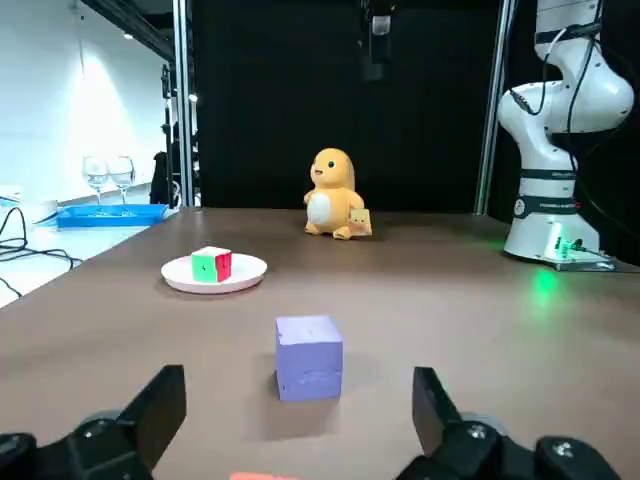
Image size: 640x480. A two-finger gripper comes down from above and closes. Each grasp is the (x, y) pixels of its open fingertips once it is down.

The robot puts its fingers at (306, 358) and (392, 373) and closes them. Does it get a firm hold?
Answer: No

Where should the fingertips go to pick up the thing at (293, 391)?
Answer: [[267, 358], [345, 353]]

